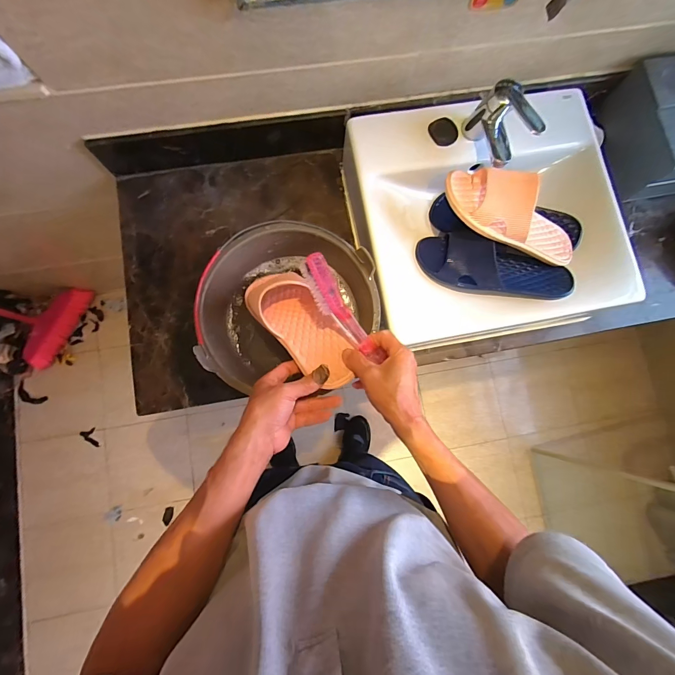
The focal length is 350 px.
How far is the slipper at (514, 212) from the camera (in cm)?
57.1
